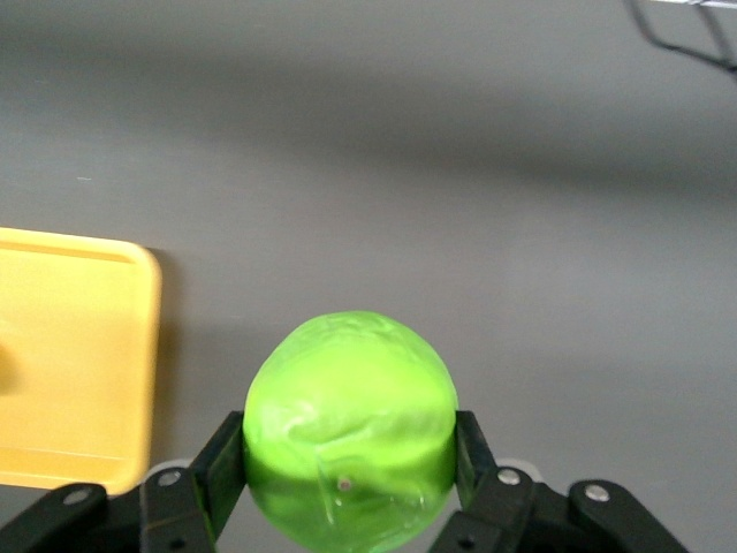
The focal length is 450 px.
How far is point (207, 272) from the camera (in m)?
0.47
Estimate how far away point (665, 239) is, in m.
0.47
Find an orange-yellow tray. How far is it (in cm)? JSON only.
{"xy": [77, 296], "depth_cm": 46.7}
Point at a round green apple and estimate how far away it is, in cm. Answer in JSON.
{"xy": [351, 403], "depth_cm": 12.7}
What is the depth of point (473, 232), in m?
0.47
